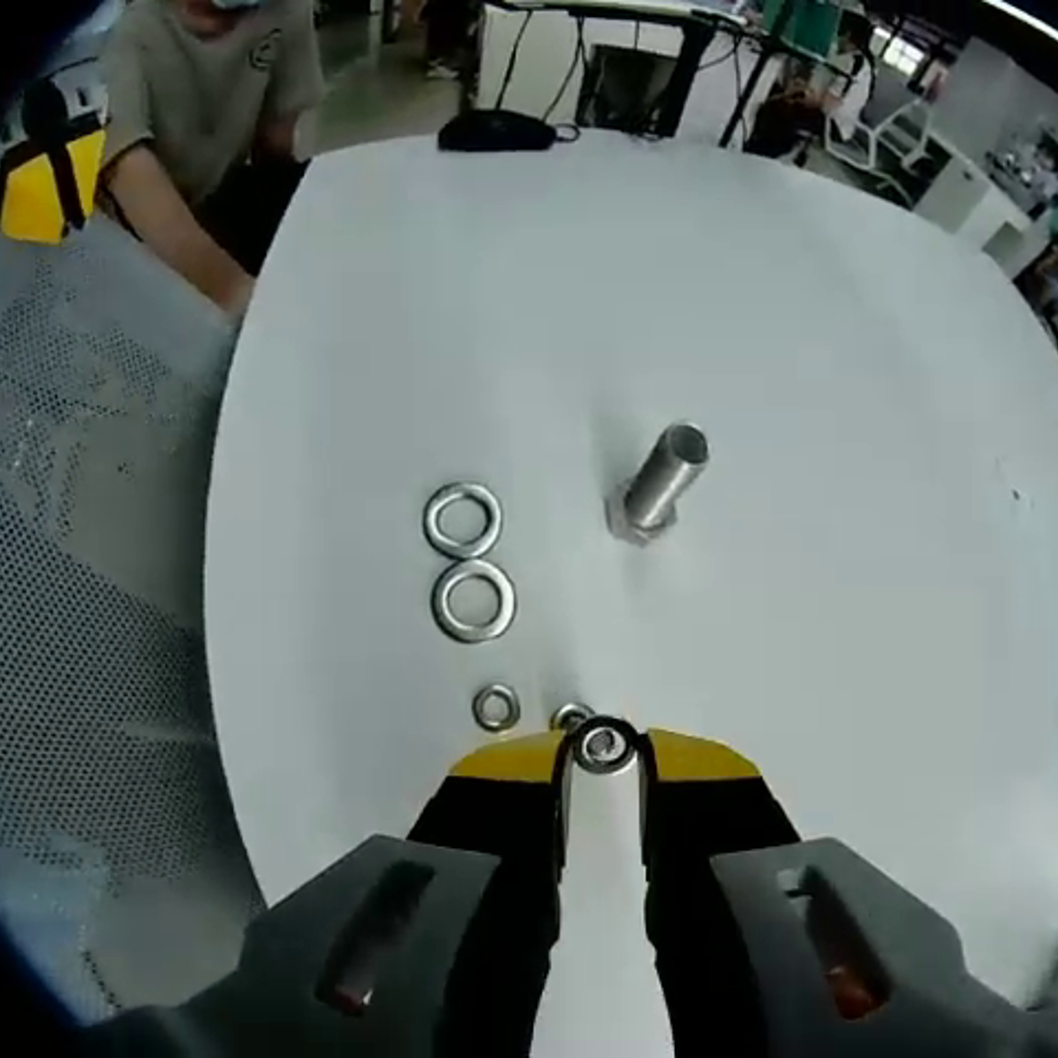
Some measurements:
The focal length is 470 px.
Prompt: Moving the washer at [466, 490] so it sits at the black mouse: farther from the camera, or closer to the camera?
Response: farther

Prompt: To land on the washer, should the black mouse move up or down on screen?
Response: down

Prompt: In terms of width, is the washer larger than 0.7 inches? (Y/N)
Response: Y

